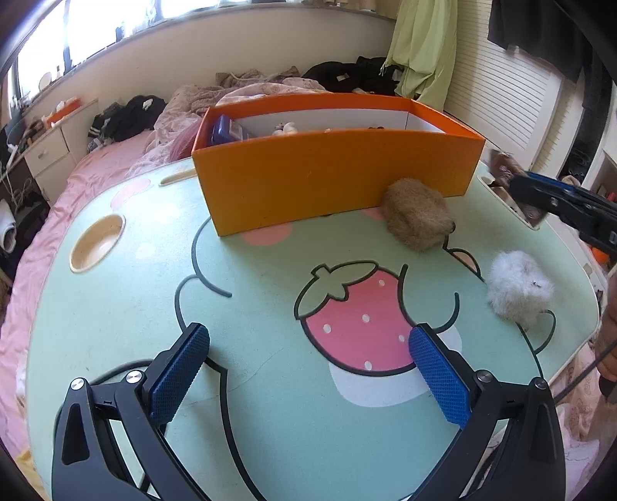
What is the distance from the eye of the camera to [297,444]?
8.0 cm

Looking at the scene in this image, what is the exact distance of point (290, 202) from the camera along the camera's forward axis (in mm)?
155

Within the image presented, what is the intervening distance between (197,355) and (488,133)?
3.727ft

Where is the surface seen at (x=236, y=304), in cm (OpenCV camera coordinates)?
(-4.0, 2.6, 12.7)

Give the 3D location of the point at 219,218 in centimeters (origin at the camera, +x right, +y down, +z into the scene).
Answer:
(-5.8, -2.6, 14.7)

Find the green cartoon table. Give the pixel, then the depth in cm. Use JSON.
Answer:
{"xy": [116, 308], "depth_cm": 11.9}

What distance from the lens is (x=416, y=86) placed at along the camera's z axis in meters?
0.775

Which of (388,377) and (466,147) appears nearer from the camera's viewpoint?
(388,377)

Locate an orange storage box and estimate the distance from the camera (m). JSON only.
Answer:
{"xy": [328, 181], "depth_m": 0.149}

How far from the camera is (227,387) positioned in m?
0.097

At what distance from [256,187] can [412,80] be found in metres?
1.119

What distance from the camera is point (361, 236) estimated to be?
0.162m

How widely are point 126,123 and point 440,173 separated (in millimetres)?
1350

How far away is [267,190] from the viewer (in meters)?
0.141

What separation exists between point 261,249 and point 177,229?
7.7 centimetres

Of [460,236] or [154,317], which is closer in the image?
[154,317]

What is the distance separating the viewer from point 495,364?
0.315 ft

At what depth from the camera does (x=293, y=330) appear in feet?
0.385

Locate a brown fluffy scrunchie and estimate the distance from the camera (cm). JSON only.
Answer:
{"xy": [417, 214], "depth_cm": 13.7}
